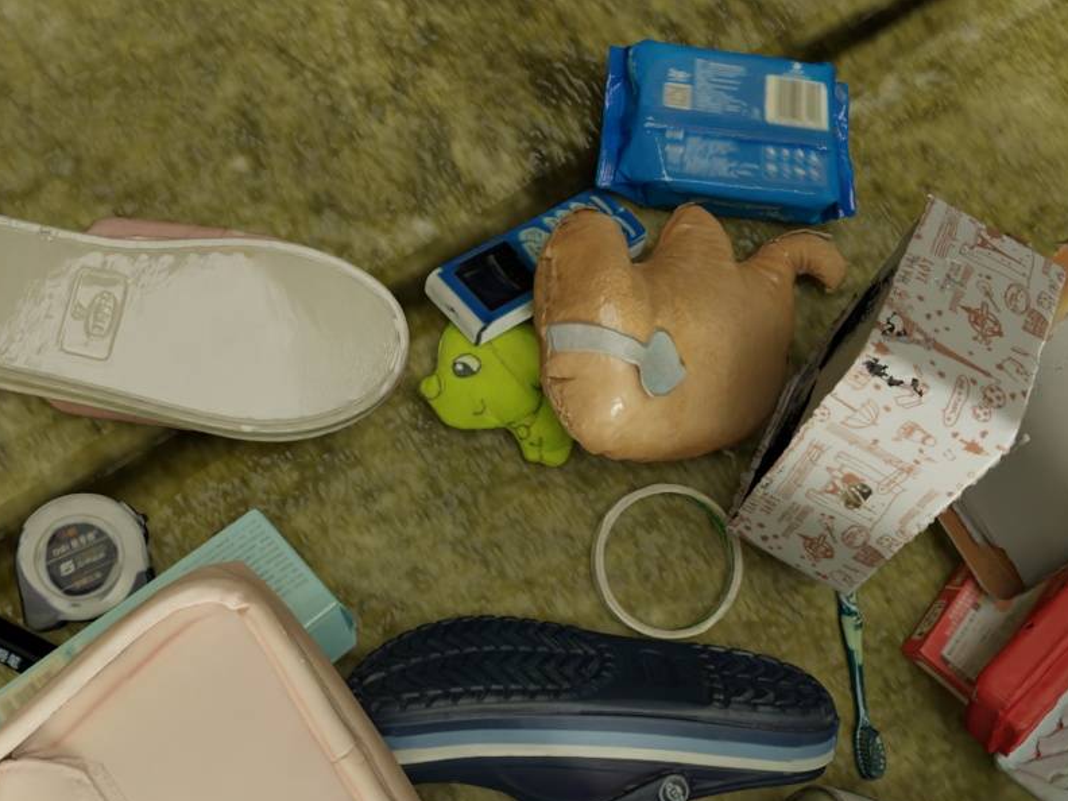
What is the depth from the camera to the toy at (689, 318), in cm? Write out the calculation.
Opposite edges: (536, 272), (847, 272)
Physical size across the line of sight ≈ 17.1 cm
Size in the image = 847 − 536 = 311 px
Focal length ≈ 1240 px
Depth = focal length × physical size / size in the image = 1240 × 17.1 / 311 = 68.2 cm
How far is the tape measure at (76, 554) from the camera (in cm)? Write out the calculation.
Opposite edges: (82, 492), (82, 622)
Physical size across the line of sight ≈ 6.5 cm
Size in the image = 622 − 492 = 130 px
Depth = focal length × physical size / size in the image = 1240 × 6.5 / 130 = 62.0 cm
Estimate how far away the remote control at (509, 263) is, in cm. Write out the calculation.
Opposite edges: (445, 315), (634, 215)
Physical size across the line of sight ≈ 11.9 cm
Size in the image = √((634 − 445)² + (315 − 215)²) = 214 px
Depth = focal length × physical size / size in the image = 1240 × 11.9 / 214 = 69.0 cm
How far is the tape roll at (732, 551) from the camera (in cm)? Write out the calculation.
Opposite edges: (667, 483), (667, 640)
Physical size across the line of sight ≈ 8.8 cm
Size in the image = 640 − 483 = 157 px
Depth = focal length × physical size / size in the image = 1240 × 8.8 / 157 = 69.5 cm
